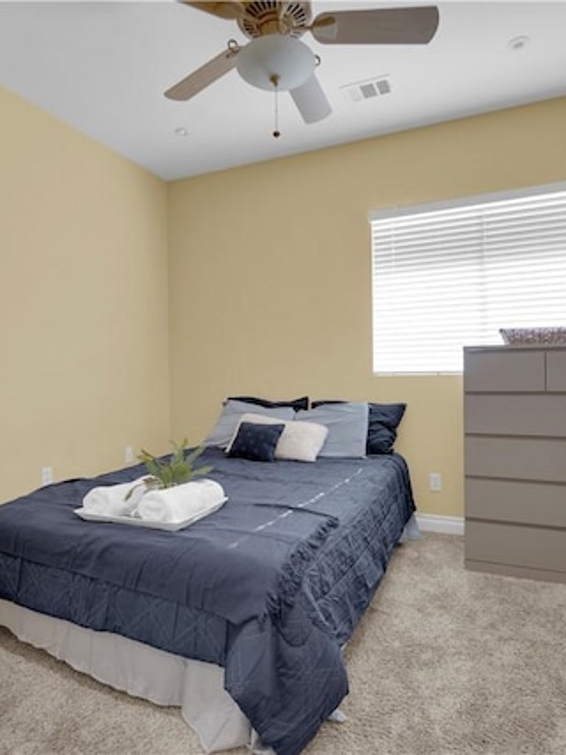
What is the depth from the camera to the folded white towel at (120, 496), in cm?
186.5
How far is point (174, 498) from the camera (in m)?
1.76
